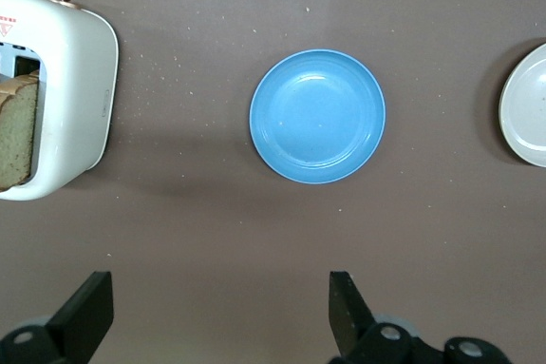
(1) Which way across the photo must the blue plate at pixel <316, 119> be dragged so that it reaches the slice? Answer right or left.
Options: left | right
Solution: left
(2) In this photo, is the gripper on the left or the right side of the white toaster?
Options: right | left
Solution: right
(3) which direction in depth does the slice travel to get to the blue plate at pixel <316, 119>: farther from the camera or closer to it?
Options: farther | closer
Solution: farther
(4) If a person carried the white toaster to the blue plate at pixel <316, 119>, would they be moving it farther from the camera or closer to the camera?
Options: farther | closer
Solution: farther
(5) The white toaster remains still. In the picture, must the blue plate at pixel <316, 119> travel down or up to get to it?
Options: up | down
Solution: up
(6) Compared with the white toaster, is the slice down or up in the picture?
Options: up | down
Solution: down
